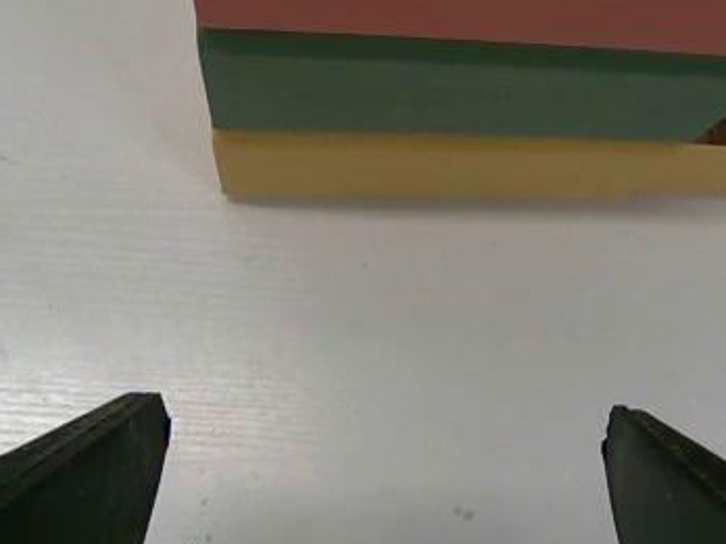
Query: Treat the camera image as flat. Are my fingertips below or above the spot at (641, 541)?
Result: Above.
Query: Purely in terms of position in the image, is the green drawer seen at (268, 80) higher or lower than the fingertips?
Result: Higher.
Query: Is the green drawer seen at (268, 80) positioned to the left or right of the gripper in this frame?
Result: Left.
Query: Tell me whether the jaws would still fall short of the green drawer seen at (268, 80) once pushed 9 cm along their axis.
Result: Yep.
